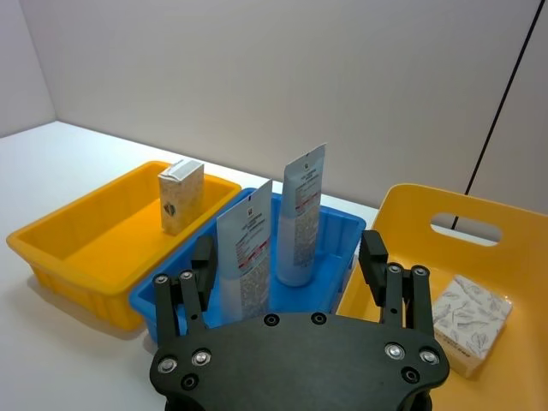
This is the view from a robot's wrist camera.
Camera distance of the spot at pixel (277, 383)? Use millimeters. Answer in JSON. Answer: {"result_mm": 98}
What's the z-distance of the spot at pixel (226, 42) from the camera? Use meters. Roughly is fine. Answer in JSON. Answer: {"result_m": 0.54}
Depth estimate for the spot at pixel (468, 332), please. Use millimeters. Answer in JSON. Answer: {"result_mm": 325}
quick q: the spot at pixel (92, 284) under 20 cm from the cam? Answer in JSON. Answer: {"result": false}
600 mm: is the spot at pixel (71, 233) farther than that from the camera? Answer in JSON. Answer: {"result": false}
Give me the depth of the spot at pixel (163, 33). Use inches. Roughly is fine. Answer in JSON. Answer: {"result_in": 23}
